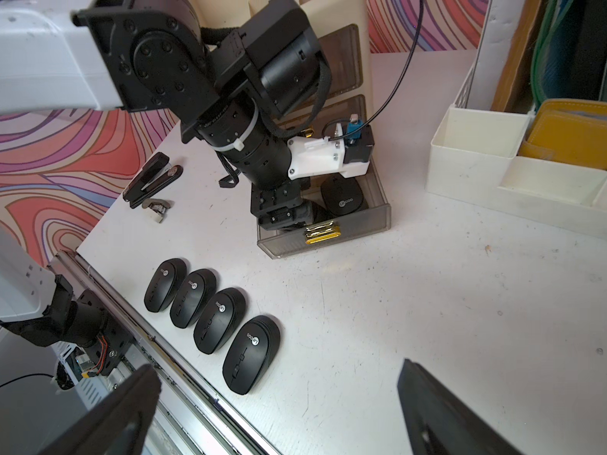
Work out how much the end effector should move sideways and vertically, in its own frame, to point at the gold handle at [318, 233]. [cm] 5.0 centimeters right / 8.3 centimeters down
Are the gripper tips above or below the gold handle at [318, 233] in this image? Below
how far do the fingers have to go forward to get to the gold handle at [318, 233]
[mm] About 271 millimeters
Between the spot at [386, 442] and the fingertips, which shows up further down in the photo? The spot at [386, 442]
